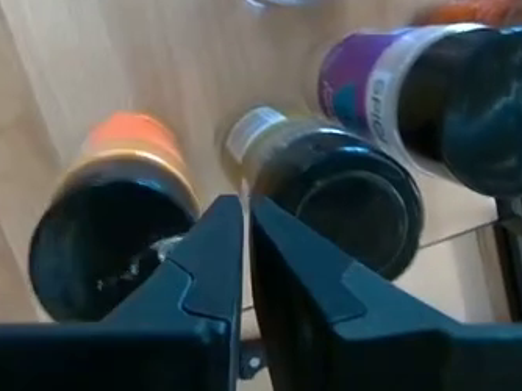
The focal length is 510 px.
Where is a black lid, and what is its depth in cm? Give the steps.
Position in the image: (499, 94)
Edges: (498, 30), (498, 196)
Span in pixels = 196 - 30 = 166 px
Physical span ~ 4.3 cm
Depth = focal length * physical span / span in pixels = 510 * 4.3 / 166 = 13.2 cm
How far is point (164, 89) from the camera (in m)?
0.227
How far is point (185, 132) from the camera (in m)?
0.231
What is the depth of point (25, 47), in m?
0.219
